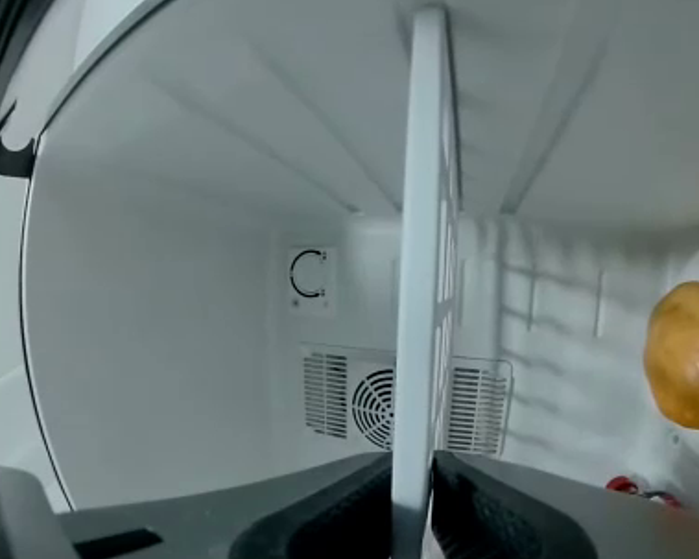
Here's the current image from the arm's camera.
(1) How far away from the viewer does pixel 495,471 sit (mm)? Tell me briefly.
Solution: Maybe 66mm.
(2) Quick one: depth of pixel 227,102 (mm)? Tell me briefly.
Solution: It's about 122mm away.
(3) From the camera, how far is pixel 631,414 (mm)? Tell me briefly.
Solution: Estimated at 146mm.
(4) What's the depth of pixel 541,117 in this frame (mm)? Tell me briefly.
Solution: The camera is 80mm from pixel 541,117.
